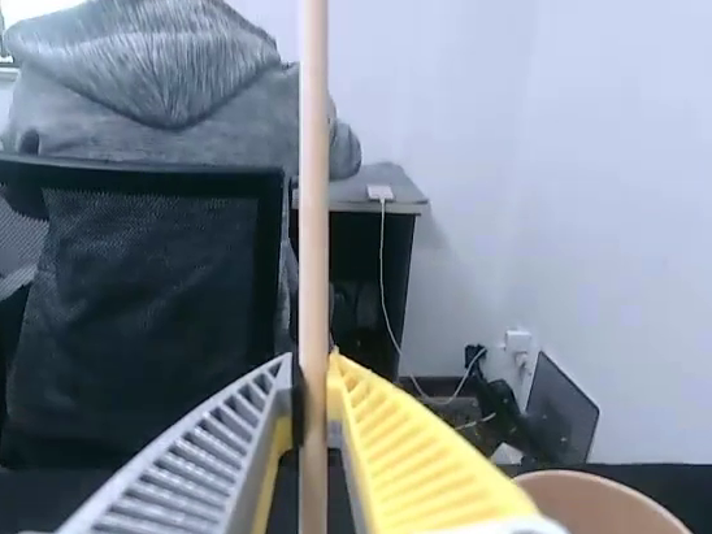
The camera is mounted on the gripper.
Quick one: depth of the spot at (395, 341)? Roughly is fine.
about 1691 mm

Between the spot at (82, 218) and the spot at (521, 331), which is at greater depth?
the spot at (521, 331)

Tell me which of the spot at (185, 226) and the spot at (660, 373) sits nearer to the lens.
the spot at (185, 226)

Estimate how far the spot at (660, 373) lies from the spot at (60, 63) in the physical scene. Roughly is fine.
about 1032 mm

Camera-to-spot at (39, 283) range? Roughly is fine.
about 730 mm

